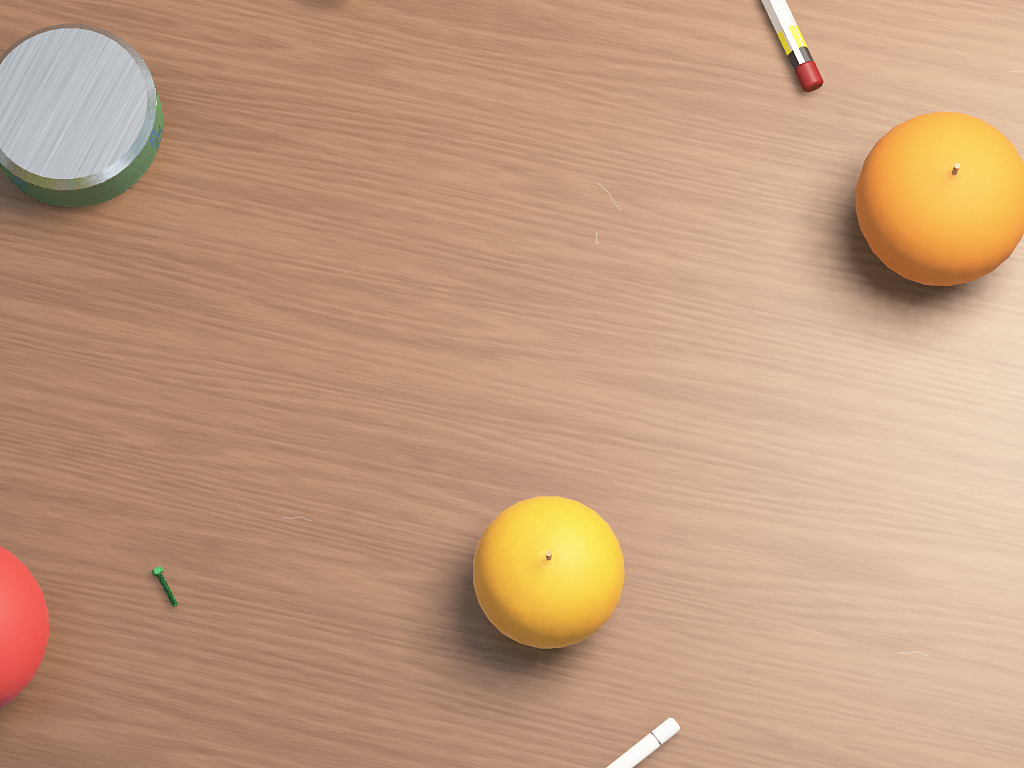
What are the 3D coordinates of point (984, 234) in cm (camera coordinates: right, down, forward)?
(21.8, -6.9, 137.1)

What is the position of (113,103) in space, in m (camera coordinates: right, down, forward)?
(-0.191, -0.134, 1.422)

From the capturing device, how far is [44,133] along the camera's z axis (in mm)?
1418

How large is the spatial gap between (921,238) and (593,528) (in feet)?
0.668

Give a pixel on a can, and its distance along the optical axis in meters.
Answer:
[76,115], 1.421 meters

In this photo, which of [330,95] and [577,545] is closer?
[577,545]

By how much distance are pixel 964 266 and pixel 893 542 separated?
0.441 feet

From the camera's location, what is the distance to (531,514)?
1.345 meters

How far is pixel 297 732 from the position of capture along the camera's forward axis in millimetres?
1379

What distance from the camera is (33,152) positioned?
4.645 ft

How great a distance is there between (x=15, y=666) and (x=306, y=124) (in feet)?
1.011

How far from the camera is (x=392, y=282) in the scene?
4.707 feet

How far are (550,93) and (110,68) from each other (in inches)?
8.45

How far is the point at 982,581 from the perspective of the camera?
1.395 m

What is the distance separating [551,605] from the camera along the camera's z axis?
133.3 centimetres

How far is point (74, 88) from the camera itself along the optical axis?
1.424 m
